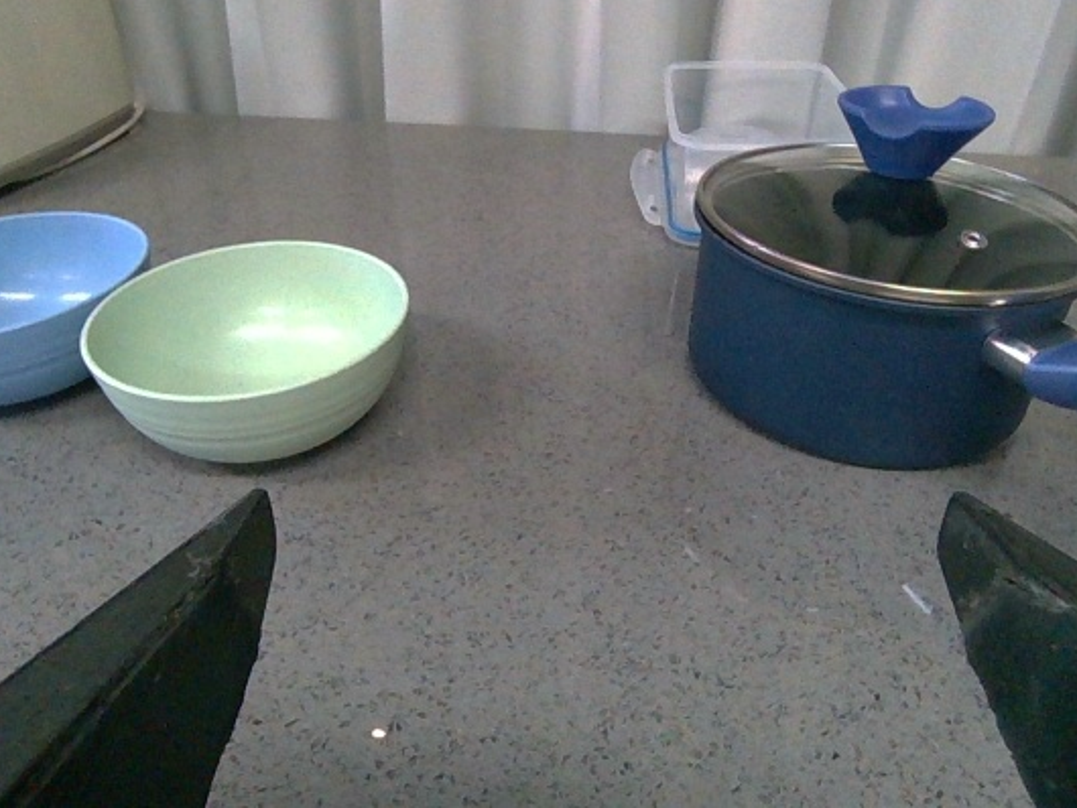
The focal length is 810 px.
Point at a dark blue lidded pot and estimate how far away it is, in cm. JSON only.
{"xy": [889, 309], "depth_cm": 30.5}
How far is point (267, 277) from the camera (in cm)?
41.2
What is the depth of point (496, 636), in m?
0.274
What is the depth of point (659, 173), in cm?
65.6
